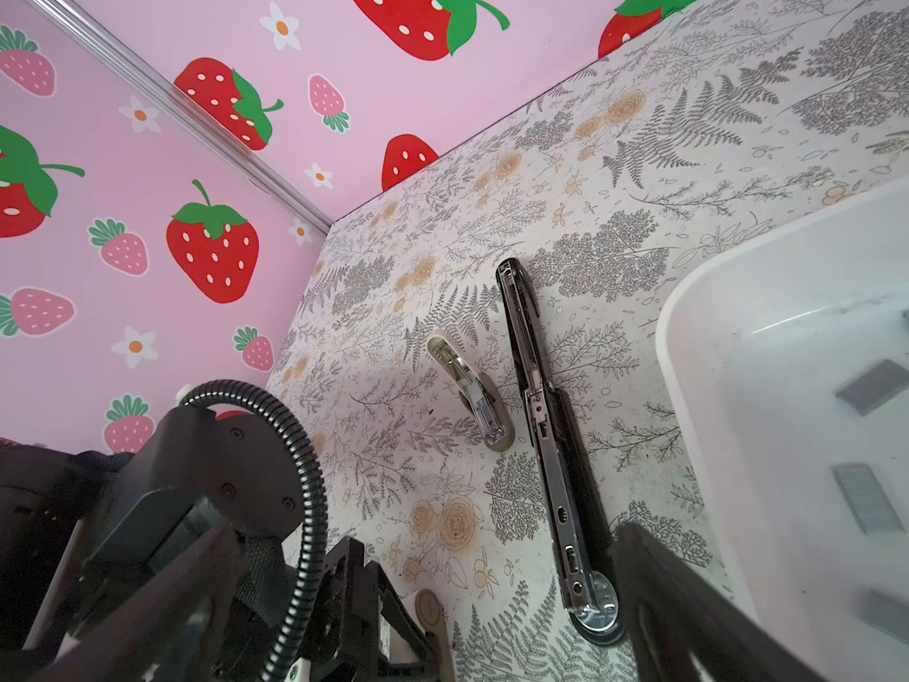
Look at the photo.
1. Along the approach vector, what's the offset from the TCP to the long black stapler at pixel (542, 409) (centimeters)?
17 centimeters
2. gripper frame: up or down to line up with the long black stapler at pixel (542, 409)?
down
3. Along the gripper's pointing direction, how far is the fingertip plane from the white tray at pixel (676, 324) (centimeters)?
13 centimeters
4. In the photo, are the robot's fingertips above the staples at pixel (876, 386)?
no
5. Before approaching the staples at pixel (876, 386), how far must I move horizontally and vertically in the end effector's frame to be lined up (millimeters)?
right by 228 millimeters and down by 26 millimeters
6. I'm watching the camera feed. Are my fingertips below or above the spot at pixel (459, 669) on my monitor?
above
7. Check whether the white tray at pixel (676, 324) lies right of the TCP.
yes
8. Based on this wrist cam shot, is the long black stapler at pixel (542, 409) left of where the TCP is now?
no
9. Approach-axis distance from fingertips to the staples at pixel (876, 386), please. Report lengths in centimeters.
10 centimeters
